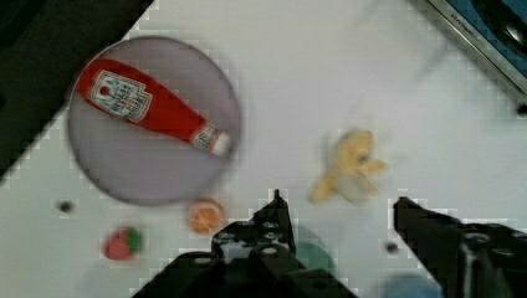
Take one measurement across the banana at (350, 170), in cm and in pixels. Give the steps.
Real size ≈ 7.9 cm
Opposite edges: (325, 159), (373, 181)
Size in pixels = sqrt((373 - 325)^2 + (181 - 159)^2) = 53 px
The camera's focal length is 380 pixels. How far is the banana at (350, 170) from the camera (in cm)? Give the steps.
Depth = focal length * real size / size in pixels = 380 * 7.9 / 53 = 56.6 cm
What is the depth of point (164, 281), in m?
0.10
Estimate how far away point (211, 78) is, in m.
0.58
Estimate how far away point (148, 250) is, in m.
0.58
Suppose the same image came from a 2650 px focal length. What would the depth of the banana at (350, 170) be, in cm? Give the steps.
Depth = focal length * real size / size in pixels = 2650 * 7.9 / 53 = 395.0 cm
